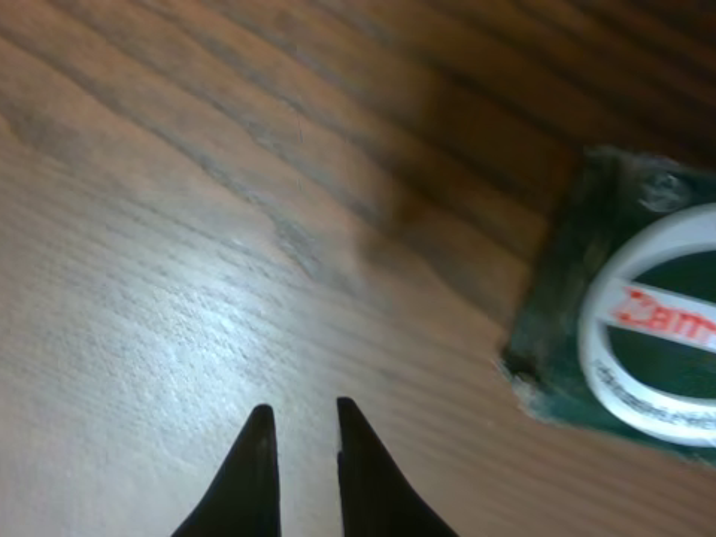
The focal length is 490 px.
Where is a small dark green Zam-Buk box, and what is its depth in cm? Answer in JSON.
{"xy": [640, 357], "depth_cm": 10.4}
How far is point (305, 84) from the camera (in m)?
0.123
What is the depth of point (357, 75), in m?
0.121
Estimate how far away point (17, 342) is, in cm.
15.8
